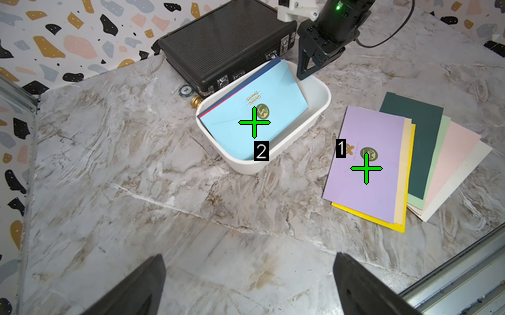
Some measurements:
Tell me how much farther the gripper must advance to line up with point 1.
233mm.
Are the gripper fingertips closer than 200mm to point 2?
No.
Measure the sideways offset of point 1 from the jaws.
223mm right.
